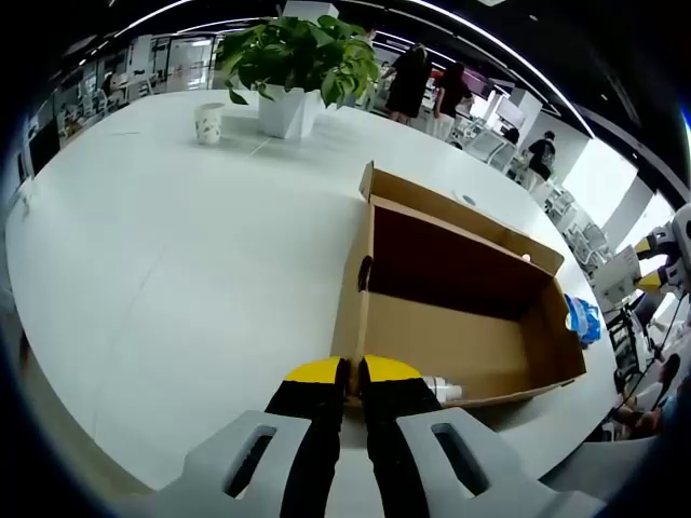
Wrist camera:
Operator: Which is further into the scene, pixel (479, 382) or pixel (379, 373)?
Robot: pixel (479, 382)
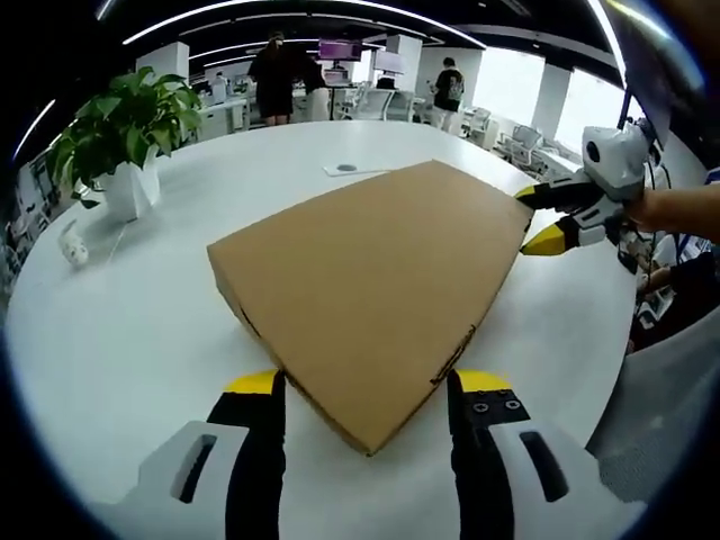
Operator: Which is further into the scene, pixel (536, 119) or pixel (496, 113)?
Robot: pixel (496, 113)
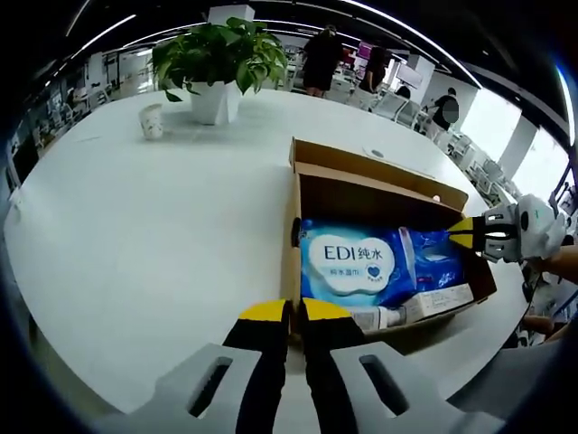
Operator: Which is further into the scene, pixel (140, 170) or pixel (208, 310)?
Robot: pixel (140, 170)
